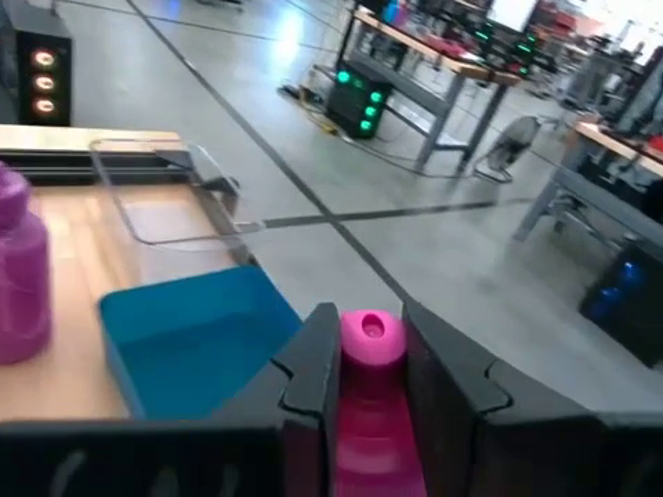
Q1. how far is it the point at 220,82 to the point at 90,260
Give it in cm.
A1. roughly 340.0cm

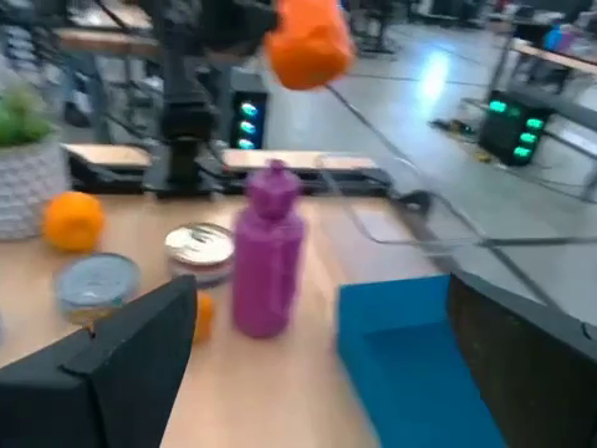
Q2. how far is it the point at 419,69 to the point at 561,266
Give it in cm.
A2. roughly 403.1cm

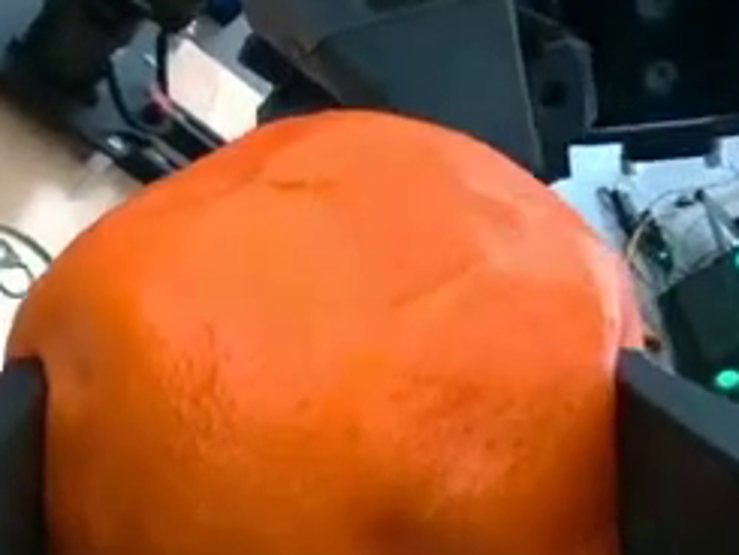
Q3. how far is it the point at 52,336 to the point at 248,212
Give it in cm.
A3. roughly 2.3cm

